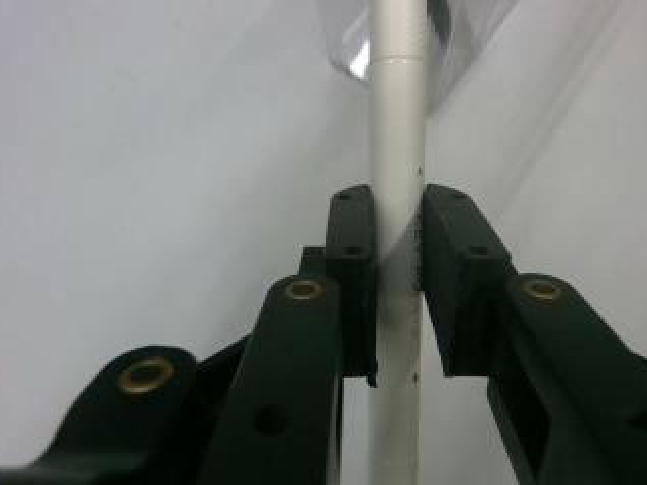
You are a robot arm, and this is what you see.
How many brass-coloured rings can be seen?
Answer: Three brass-coloured rings can be seen.
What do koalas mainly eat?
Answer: Eucalyptus leaves
Which is the more faraway one, pixel <593, 259> or pixel <453, 279>?
Answer: pixel <593, 259>
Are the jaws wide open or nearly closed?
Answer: The jaws are nearly closed.
closer to camera: pixel <239, 227> or the pen at pixel <397, 152>?
Answer: the pen at pixel <397, 152>
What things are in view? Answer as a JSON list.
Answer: ["black gripper", "white pen", "clear plastic object", "white surface"]
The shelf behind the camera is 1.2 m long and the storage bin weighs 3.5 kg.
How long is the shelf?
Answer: The shelf is 1.2 m long.
